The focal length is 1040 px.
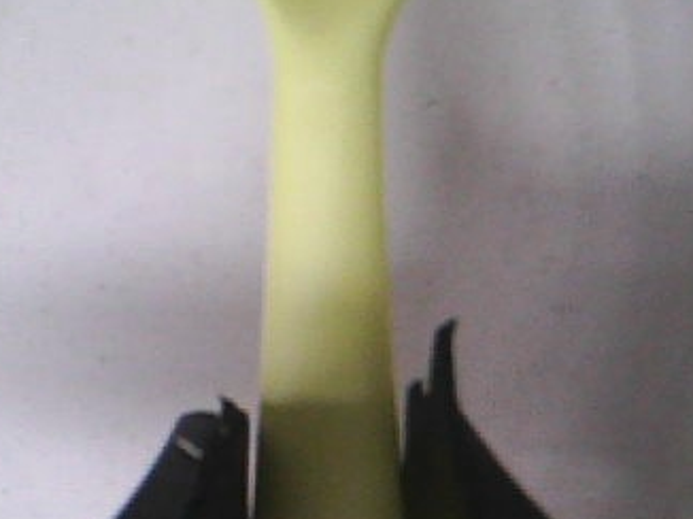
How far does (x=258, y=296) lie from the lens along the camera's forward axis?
15.5 cm

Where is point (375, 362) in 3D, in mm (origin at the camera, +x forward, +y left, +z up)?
(110, -3, -11)

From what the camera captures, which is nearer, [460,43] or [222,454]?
[222,454]

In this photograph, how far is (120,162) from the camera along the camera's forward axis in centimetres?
15.3

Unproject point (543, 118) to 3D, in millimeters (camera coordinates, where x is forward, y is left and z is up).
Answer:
(148, -28, 20)

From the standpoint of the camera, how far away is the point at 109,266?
0.512ft

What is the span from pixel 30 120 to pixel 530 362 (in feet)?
0.268

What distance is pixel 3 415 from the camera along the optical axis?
161 mm

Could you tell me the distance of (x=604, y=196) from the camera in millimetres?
149

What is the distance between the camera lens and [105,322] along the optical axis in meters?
0.158

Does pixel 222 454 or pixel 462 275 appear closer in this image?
pixel 222 454

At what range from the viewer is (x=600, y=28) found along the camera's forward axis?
0.144 meters

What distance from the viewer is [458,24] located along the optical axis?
0.147 m

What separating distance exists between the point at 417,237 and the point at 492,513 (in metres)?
0.067

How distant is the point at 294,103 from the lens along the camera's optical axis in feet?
0.375

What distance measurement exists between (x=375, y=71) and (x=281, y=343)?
3.2 centimetres

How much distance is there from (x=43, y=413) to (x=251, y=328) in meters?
0.035

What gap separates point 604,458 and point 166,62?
0.278 ft

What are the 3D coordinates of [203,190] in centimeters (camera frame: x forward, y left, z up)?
(15.3, 2.1, 1.0)

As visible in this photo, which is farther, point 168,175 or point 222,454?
point 168,175

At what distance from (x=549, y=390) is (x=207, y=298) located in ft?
0.170
